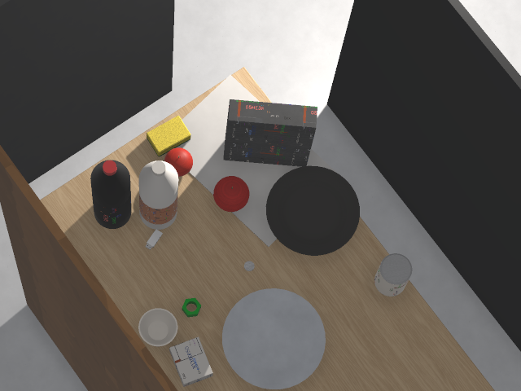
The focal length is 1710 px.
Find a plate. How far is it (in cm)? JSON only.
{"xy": [273, 339], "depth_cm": 393.9}
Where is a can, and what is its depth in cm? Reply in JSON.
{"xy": [393, 274], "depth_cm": 389.5}
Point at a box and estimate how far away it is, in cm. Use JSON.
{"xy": [190, 362], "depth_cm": 388.2}
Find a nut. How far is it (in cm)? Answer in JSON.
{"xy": [187, 311], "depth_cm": 393.1}
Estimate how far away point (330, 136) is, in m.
4.948
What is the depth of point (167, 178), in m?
3.764
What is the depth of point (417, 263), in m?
4.842
